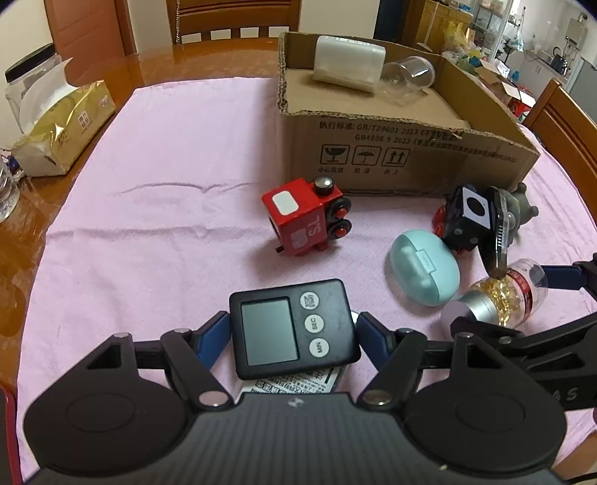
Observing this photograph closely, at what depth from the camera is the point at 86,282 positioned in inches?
6.59

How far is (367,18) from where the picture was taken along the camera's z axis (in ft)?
4.57

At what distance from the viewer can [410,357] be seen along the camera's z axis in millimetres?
79

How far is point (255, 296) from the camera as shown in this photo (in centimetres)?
15.0

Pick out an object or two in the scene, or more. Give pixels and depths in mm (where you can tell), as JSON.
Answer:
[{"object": "gold tissue pack", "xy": [63, 130]}, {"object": "printed paper", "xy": [294, 384], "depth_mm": 137}, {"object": "black digital timer", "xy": [294, 331], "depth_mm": 142}]

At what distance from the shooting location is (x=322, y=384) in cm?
13.7

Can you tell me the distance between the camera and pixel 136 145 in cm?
24.8

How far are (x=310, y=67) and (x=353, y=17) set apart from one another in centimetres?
178.9

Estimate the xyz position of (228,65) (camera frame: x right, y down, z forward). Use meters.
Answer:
(-0.105, -0.294, 0.361)

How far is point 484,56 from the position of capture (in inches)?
88.04

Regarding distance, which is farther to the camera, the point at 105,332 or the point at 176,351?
the point at 105,332

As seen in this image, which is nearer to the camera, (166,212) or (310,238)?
(310,238)

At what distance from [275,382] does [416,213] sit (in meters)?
0.17

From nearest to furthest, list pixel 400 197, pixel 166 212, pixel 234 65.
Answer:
pixel 166 212 → pixel 400 197 → pixel 234 65

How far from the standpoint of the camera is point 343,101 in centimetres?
28.3

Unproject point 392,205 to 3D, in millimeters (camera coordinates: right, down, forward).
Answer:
(82, -38, 221)

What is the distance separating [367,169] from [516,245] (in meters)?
0.17

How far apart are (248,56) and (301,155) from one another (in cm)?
34.3
